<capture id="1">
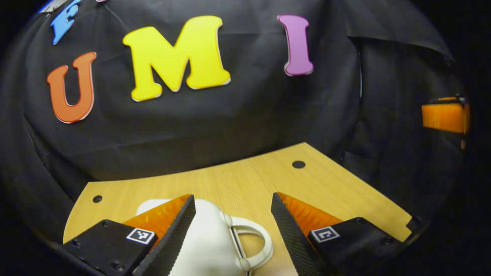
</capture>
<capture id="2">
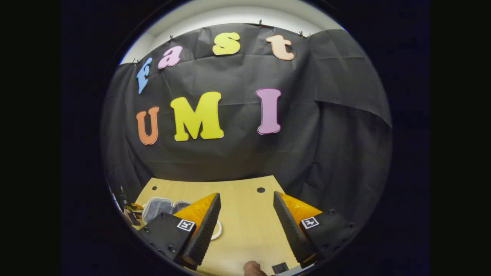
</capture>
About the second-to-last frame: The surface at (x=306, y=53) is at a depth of 492 millimeters.
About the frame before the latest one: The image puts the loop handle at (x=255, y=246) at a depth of 297 millimeters.
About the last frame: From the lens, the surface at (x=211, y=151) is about 731 millimeters away.
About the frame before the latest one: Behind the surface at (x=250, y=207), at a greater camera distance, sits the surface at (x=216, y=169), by 173 millimeters.
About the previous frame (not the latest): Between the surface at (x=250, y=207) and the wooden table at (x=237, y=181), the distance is 130 millimeters.
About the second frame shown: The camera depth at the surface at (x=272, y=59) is 622 millimeters.
